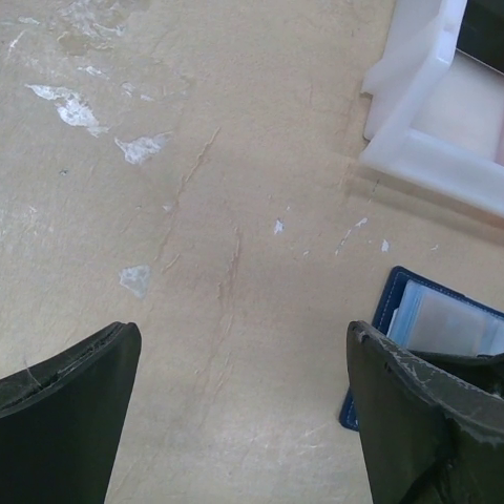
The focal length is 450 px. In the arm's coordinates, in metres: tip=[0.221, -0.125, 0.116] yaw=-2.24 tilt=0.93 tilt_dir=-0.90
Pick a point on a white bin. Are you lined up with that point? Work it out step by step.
White bin: at (490, 139)
Spot straight below the gripper: (193, 312)
Gap right in the image ≈ 0.198 m
Gap up in the image ≈ 0.116 m
Image right, in the arm's axes = (cos(yaw), sin(yaw)) = (cos(-2.24), sin(-2.24)) = (-0.620, -0.784)
Image up, in the arm's axes = (-sin(yaw), cos(yaw)) = (0.784, -0.620)
Move = gap right × image right + gap up × image up = 0.198 × (-0.620, -0.784) + 0.116 × (0.784, -0.620) = (-0.032, -0.227) m
New position = tip + move = (0.221, -0.125) + (-0.032, -0.227) = (0.189, -0.352) m
Distance to move = √((-0.032)² + (-0.227)²) = 0.229 m
Lined up (within 0.02 m)? 0.229 ≥ 0.02, so no
